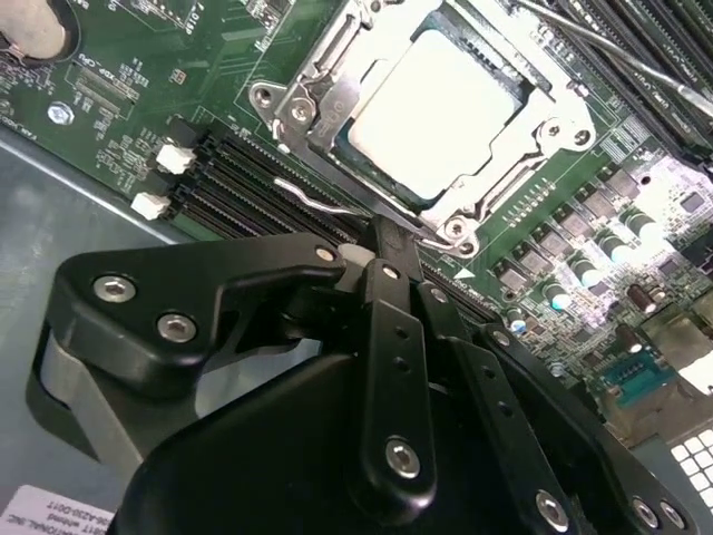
1. What's the distance between point column 282, row 307 and the cpu seen at column 439, row 106? Answer in millimeters. A rough figure will do.
They're about 84 mm apart.
2. Need depth of the motherboard seen at column 128, row 101 from the camera. Answer in millimeters. A rough figure will do.
The camera is 150 mm from the motherboard seen at column 128, row 101.
3. please estimate depth for the cpu seen at column 439, row 106
Answer in millimeters. A rough figure will do.
Somewhere near 141 mm.
4. how about point column 90, row 33, is it farther than 70 mm from the camera
Return a boolean.
True
5. how far between point column 443, row 295 and the motherboard seen at column 128, row 101
Answer in millimeters. A rough figure will do.
Roughly 124 mm.
6. For this image, determine the depth of point column 282, row 307. Answer in millimeters. A rough figure will do.
Point column 282, row 307 sits about 106 mm away.
7. distance camera point column 208, row 420
Answer in millimeters. A rough figure will do.
64 mm from the camera.
